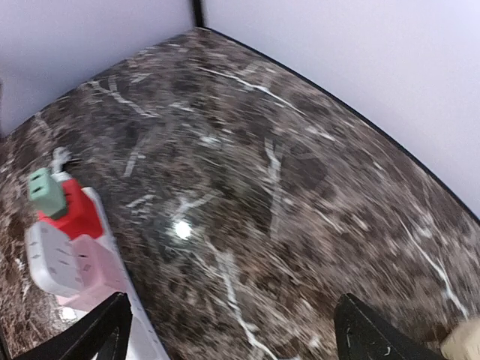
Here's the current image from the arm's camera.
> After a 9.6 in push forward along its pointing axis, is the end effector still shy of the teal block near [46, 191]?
no
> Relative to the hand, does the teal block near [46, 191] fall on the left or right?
left
